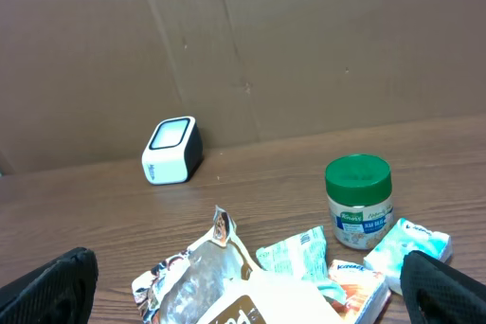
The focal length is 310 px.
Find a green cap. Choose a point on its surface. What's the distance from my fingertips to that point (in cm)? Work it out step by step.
Where the fingertips would meet: at (254, 264), depth ≈ 9.5 cm
Green cap: at (357, 173), depth ≈ 31.5 cm
Ahead = object depth − fingertip depth = 31.5 − 9.5 = 22.0 cm
Right of the fingertips ≈ 10.6 cm
Down from the fingertips ≈ -1.2 cm
Total distance = √(ahead² + right² + down²) = √(22.0² + 10.6² + (-1.2)²) = 24.4 cm
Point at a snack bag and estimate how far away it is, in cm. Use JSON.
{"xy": [362, 281], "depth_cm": 26.4}
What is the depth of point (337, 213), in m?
0.322
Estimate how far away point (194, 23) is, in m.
0.583
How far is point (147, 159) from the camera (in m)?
0.569
